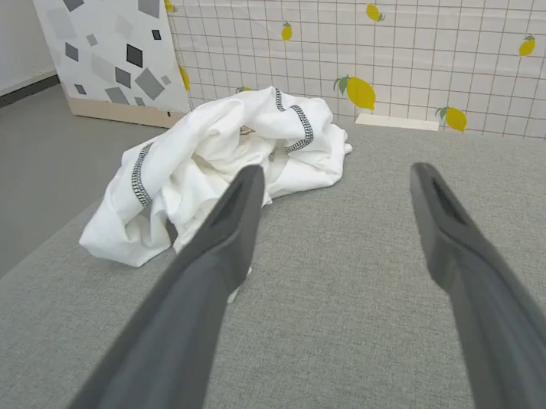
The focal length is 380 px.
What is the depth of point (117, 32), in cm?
116.8
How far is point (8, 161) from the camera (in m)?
1.21
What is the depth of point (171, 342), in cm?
6.1
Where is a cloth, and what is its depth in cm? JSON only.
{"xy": [181, 168], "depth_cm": 29.8}
